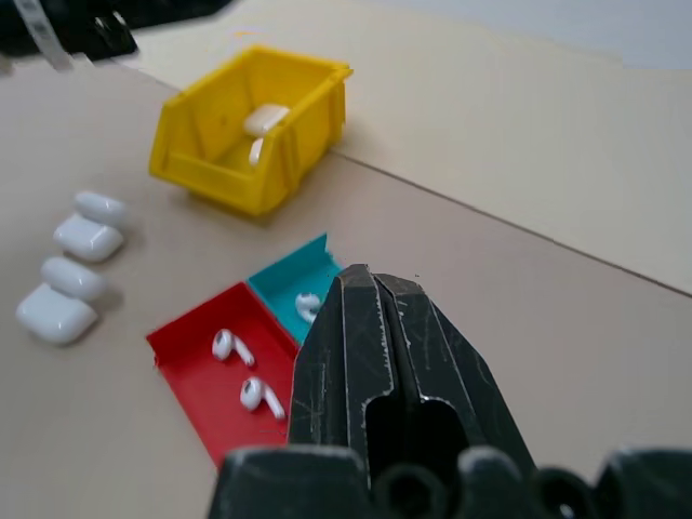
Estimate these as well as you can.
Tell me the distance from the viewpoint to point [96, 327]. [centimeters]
31.6 cm.

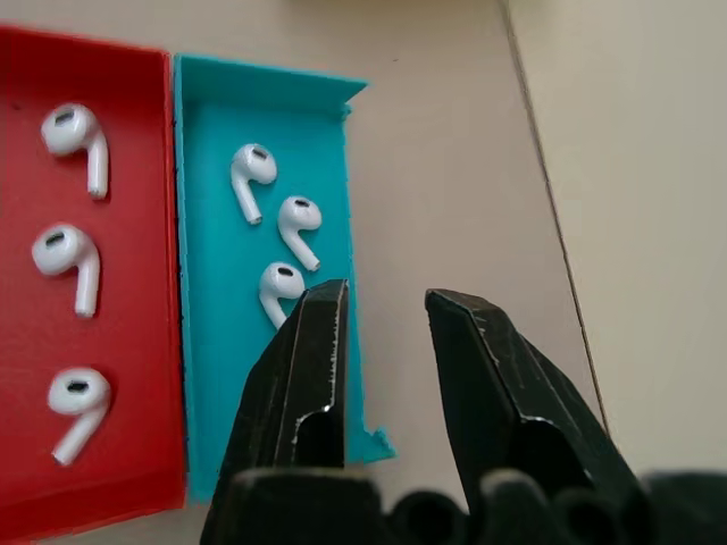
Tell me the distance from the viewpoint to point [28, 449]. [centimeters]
14.2 cm.

